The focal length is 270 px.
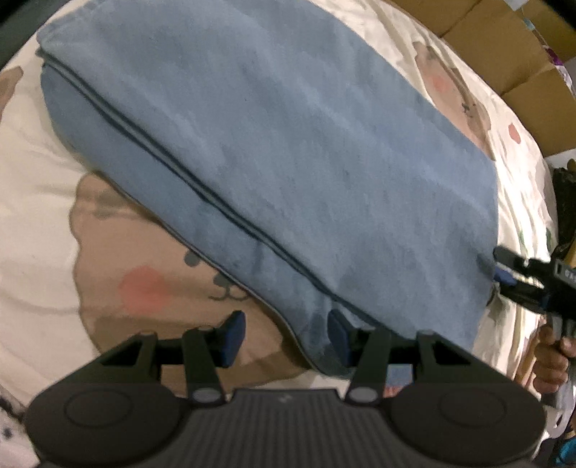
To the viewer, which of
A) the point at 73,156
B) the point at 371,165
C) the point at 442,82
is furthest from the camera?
the point at 442,82

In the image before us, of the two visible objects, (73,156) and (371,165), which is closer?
(73,156)

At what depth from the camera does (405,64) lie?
0.214 m

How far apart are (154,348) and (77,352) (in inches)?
3.09

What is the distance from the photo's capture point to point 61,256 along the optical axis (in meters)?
0.108

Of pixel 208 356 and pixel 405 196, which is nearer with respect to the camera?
pixel 208 356

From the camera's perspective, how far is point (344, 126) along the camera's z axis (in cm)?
15.8

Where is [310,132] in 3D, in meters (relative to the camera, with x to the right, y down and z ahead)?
(0.015, -0.069, 0.149)

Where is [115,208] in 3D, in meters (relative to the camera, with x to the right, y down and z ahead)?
(-0.093, -0.020, 0.121)

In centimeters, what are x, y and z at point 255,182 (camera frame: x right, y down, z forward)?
(-1.6, -3.3, 13.5)

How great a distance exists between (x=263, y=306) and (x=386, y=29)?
1.106 ft

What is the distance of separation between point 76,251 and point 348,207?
0.532 feet

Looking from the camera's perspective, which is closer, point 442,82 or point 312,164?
point 312,164

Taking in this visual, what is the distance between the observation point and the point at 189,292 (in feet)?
0.428

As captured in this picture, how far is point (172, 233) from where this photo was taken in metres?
0.130

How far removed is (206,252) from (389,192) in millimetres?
126

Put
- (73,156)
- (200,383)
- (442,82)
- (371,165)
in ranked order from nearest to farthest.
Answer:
1. (200,383)
2. (73,156)
3. (371,165)
4. (442,82)

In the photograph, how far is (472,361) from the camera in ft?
0.198

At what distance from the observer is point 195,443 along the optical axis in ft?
0.128

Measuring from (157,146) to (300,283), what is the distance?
10.7 cm

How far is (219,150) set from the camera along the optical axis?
0.422ft

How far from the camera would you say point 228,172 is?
13.0 cm

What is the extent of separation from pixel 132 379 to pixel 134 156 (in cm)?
11.1
